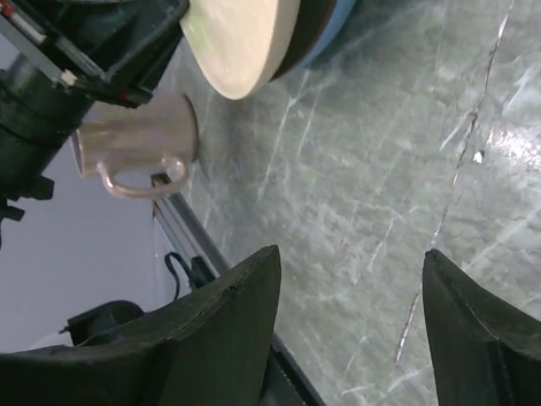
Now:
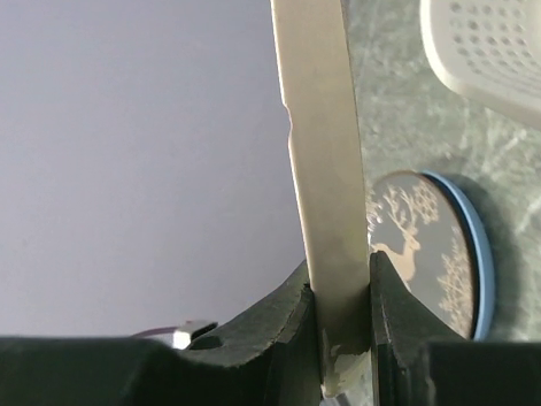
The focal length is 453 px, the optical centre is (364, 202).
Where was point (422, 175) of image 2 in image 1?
out of view
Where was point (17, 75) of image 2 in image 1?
out of view
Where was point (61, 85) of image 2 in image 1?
out of view
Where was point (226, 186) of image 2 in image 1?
out of view
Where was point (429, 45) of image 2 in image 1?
out of view
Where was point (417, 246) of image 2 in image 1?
out of view
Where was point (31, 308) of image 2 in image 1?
out of view
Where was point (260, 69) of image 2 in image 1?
out of view
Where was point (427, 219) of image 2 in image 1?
out of view
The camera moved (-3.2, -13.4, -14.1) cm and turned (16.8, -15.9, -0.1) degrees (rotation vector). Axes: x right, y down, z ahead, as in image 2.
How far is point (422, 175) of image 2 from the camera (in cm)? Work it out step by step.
In image 1: out of view, so can't triangulate
Depth by eye ≈ 42.2 cm
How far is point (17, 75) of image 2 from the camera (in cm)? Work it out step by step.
In image 1: out of view, so can't triangulate
Depth by eye ≈ 60.1 cm
